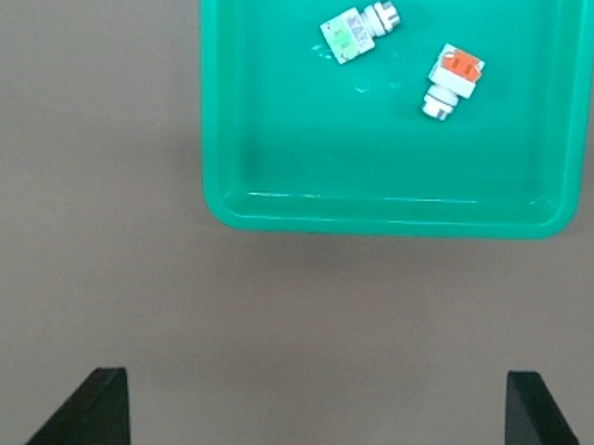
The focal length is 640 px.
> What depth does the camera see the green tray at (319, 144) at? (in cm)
Roughly 58.1 centimetres.
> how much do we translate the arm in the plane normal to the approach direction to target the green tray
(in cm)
Approximately 2.7 centimetres left and 2.4 centimetres up.
